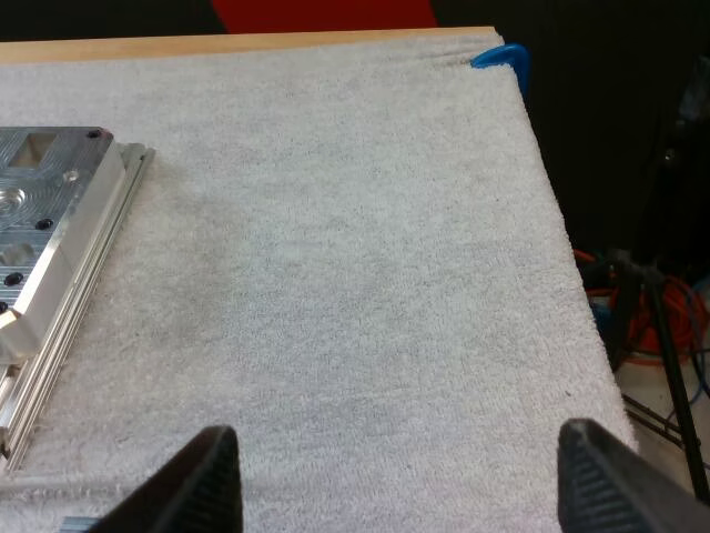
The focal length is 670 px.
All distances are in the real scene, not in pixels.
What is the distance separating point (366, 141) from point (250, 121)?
0.10m

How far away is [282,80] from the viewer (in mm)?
629

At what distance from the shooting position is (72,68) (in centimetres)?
64.8

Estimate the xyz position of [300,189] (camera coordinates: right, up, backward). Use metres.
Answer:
(-0.049, 0.067, -0.519)

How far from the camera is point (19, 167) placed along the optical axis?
1.476 feet

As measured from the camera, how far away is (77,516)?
1.121ft

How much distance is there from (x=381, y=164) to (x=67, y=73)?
325 millimetres

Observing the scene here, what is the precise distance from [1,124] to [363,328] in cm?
38.3

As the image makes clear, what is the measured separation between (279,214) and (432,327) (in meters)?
0.15

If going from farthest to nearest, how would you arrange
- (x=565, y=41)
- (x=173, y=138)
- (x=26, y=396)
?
1. (x=565, y=41)
2. (x=173, y=138)
3. (x=26, y=396)

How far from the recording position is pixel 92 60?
658 millimetres

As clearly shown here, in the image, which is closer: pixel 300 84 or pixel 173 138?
pixel 173 138

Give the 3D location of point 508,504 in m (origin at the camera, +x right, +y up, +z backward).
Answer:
(0.073, -0.115, -0.344)

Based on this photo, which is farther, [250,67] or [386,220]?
[250,67]

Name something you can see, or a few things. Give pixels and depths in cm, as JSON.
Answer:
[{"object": "fixture", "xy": [44, 212], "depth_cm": 41.8}]

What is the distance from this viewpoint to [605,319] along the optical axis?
1138 mm

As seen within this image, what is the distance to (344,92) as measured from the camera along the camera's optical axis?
24.19 inches

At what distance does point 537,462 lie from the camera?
360mm
